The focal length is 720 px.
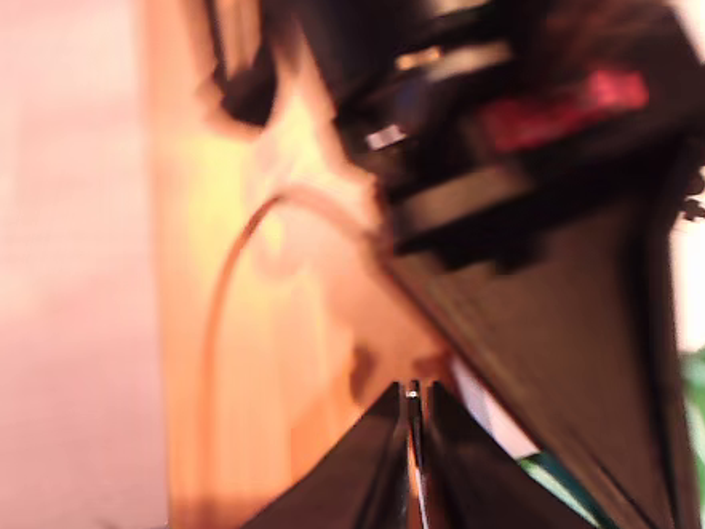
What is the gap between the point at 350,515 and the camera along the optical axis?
86mm

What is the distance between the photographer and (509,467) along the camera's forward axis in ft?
0.32

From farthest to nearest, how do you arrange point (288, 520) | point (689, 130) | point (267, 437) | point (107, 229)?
1. point (107, 229)
2. point (267, 437)
3. point (689, 130)
4. point (288, 520)

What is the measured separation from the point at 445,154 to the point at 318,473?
60 mm

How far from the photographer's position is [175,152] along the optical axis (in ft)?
0.94

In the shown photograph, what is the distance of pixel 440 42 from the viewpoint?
11.9cm

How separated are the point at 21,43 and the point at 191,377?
0.18 m

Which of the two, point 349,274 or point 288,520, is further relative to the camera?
point 349,274

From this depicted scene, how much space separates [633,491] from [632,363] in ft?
0.07

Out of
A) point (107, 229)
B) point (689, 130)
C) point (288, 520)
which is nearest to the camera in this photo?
point (288, 520)

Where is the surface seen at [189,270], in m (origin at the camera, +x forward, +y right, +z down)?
(0.256, -0.056, 0.002)

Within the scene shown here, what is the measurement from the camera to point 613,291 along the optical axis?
0.401 feet

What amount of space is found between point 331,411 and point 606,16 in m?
0.15

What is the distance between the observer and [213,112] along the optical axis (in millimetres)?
296

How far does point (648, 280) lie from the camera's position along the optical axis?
0.399 feet

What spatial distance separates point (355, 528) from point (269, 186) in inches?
7.98

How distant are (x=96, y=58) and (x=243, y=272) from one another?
0.13m

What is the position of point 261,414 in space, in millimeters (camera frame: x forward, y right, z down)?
(227, -28, 46)

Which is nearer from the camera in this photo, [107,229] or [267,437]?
[267,437]

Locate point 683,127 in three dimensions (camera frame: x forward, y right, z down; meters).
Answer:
(0.111, 0.052, -0.022)

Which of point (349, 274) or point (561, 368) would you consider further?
point (349, 274)

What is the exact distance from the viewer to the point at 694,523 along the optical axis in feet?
0.41

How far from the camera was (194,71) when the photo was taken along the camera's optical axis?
309 mm
